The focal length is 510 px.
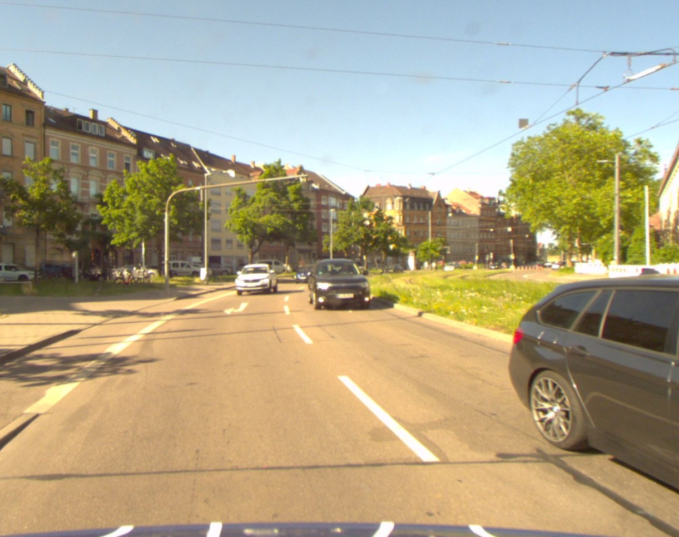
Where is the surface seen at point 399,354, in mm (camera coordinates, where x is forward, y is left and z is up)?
(9544, -913, -1524)

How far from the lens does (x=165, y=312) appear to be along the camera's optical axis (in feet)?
57.1

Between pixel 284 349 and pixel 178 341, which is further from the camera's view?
pixel 178 341

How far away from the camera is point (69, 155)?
162ft

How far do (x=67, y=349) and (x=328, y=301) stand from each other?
29.0 ft

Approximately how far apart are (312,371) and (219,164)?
73.4 metres

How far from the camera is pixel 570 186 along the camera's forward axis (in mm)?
61042

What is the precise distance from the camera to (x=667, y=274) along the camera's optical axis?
88.9 feet

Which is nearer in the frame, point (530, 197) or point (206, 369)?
point (206, 369)

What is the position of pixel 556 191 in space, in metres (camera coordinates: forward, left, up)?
(56.82, -20.19, 7.57)

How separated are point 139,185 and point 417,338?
33.6 meters

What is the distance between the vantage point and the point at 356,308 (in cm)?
1858

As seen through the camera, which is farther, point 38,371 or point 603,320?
point 38,371

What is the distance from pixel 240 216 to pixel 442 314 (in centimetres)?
4670

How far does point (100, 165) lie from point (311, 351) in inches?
2084

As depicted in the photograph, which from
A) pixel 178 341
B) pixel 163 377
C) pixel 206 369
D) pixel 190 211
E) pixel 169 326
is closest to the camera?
pixel 163 377

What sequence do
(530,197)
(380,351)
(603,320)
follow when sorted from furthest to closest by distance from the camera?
(530,197) > (380,351) > (603,320)

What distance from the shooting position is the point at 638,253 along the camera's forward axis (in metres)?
43.0

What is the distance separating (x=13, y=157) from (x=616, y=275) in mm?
48570

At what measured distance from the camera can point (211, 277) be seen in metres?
45.8

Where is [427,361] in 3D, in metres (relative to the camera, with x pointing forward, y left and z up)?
(8.88, -1.29, -1.52)

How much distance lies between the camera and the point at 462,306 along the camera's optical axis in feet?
46.1

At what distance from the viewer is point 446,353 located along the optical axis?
961 cm
